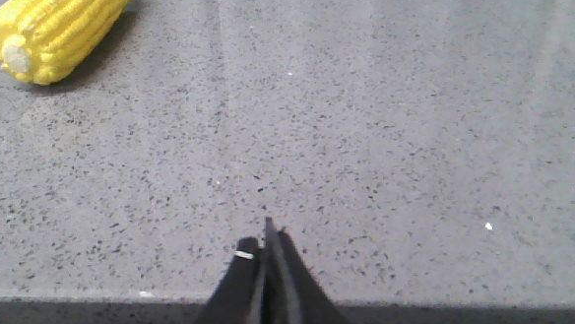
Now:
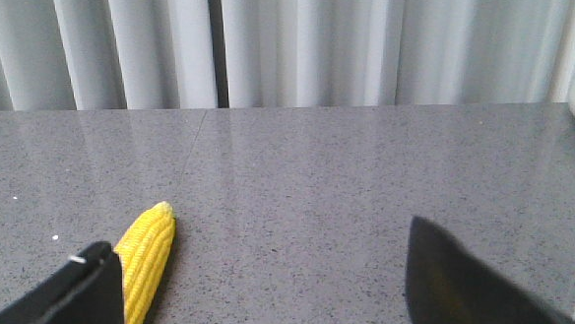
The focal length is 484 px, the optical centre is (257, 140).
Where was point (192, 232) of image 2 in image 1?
[157, 0]
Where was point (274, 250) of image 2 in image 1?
[257, 10]
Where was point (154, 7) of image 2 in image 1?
out of view
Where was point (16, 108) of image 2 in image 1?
out of view
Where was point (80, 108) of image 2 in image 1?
out of view
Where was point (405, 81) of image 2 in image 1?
out of view
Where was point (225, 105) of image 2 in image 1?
out of view
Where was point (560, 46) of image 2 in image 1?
out of view
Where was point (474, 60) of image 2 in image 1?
out of view
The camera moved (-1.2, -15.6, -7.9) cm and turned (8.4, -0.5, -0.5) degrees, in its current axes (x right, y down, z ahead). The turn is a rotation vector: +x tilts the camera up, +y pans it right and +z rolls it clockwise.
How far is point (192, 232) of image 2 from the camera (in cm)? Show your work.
Match in image 1: (157, 0)
Lens distortion: small
With the camera's turn undone = (157, 0) rotated by (-8.4, 0.5, 0.5) degrees = (165, 74)
Shift in y = 74 - 232 = -158 px
Pixels from centre = 74 - 140 = -66 px
Depth = (focal length * move down - pixels from centre * move ahead) / shift = (484 * (-15.6) - (-66) * (-7.9)) / (-158) = (-7550.4 - 521.4) / (-158) = -8071.8 / (-158) = 51.1 cm
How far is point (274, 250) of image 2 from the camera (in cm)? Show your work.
Match in image 1: (257, 10)
Lens distortion: small
With the camera's turn undone = (257, 10) rotated by (-8.4, 0.5, 0.5) degrees = (262, 84)
Shift in y = 84 - 250 = -166 px
Pixels from centre = 84 - 140 = -56 px
Depth = (focal length * move down - pixels from centre * move ahead) / shift = (484 * (-15.6) - (-56) * (-7.9)) / (-166) = (-7550.4 - 442.4) / (-166) = -7992.8 / (-166) = 48.1 cm
